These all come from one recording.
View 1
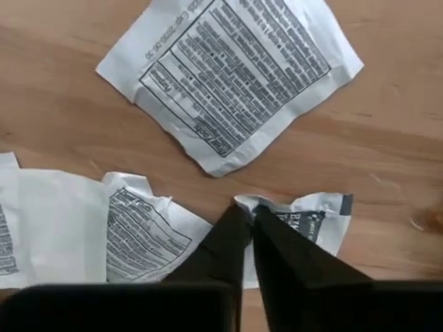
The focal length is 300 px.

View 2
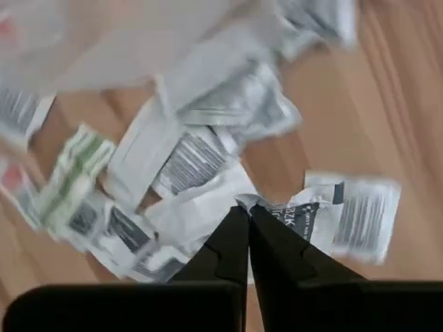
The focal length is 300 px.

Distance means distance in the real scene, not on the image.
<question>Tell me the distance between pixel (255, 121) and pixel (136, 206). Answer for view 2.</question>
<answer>10.3 centimetres</answer>
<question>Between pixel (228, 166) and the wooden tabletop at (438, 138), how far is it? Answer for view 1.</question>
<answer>6.8 centimetres</answer>
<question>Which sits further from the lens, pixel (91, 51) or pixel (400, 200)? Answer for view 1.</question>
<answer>pixel (400, 200)</answer>
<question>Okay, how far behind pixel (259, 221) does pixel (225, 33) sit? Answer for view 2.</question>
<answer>9.3 centimetres</answer>
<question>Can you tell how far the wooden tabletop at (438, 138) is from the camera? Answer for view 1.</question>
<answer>9.4 centimetres</answer>
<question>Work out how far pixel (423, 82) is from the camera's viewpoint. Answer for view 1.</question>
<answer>8.5 centimetres</answer>
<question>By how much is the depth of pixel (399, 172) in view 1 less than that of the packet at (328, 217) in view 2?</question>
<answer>8.9 centimetres</answer>
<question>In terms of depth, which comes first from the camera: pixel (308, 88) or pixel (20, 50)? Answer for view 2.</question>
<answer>pixel (308, 88)</answer>
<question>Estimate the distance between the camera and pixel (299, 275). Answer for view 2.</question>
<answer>6.0 centimetres</answer>
